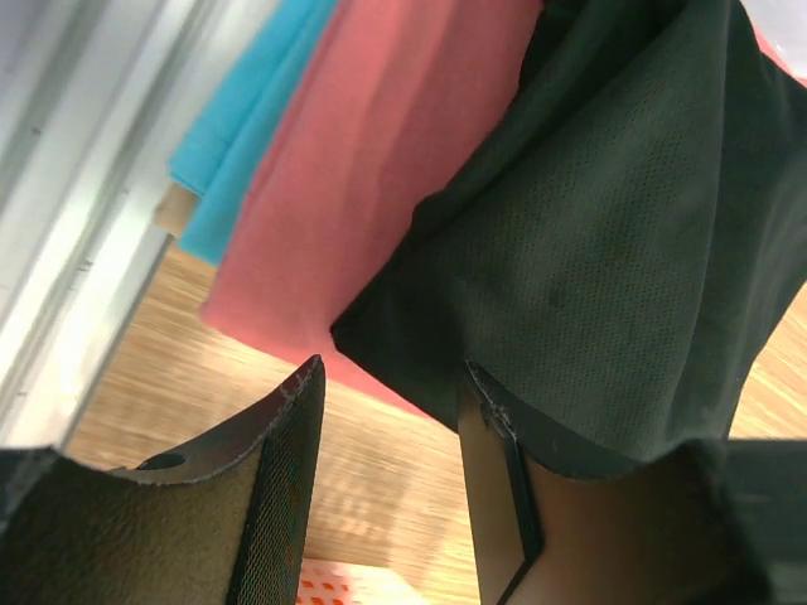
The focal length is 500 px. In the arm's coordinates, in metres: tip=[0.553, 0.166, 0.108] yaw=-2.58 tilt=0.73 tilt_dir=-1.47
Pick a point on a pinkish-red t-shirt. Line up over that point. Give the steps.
Pinkish-red t-shirt: at (366, 164)
Going straight down, the gripper lands at: (382, 355)
Offset right in the image ≈ 0.000 m
Offset up in the image ≈ 0.059 m
Image right, in the arm's axes = (cos(yaw), sin(yaw)) = (cos(-2.58), sin(-2.58)) = (-0.846, -0.533)
Image up, in the arm's axes = (-sin(yaw), cos(yaw)) = (0.533, -0.846)
Move = offset right × image right + offset up × image up = 0.000 × (-0.846, -0.533) + 0.059 × (0.533, -0.846) = (0.031, -0.050) m
New position = tip + move = (0.553, 0.166) + (0.031, -0.050) = (0.584, 0.116) m
Distance to move = √(0.031² + (-0.050)²) = 0.059 m
Lined up to begin with (within 0.02 m)? 0.059 ≥ 0.02, so no
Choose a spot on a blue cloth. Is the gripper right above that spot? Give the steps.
Blue cloth: at (252, 114)
Going straight down, the gripper lands at: (382, 355)
Offset right in the image ≈ -0.030 m
Offset up in the image ≈ 0.076 m
Image right, in the arm's axes = (cos(yaw), sin(yaw)) = (cos(-2.58), sin(-2.58)) = (-0.846, -0.533)
Image up, in the arm's axes = (-sin(yaw), cos(yaw)) = (0.533, -0.846)
Move = offset right × image right + offset up × image up = -0.030 × (-0.846, -0.533) + 0.076 × (0.533, -0.846) = (0.066, -0.048) m
New position = tip + move = (0.553, 0.166) + (0.066, -0.048) = (0.619, 0.118) m
Distance to move = √(0.066² + (-0.048)²) = 0.082 m
Lined up (within 0.02 m)? 0.082 ≥ 0.02, so no
